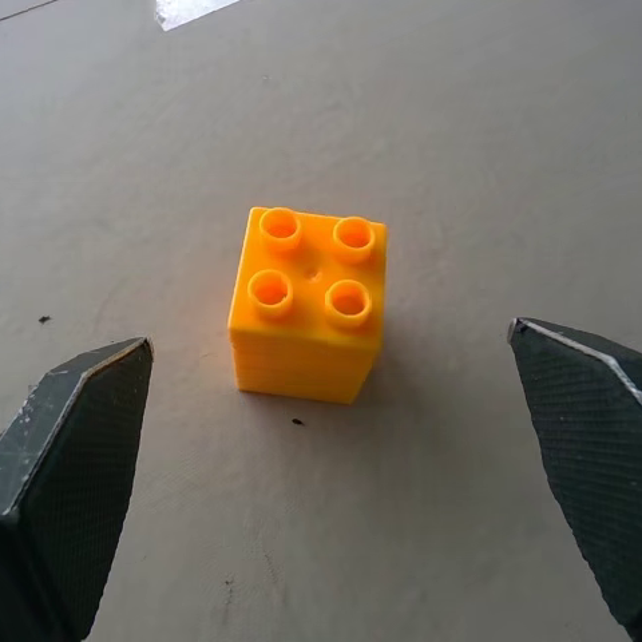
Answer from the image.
Could you tell me the width of the yellow cube seen at (306, 304)? Measure in metres.
0.029m
Give me the depth of the yellow cube seen at (306, 304). Measure in metres.
0.106m
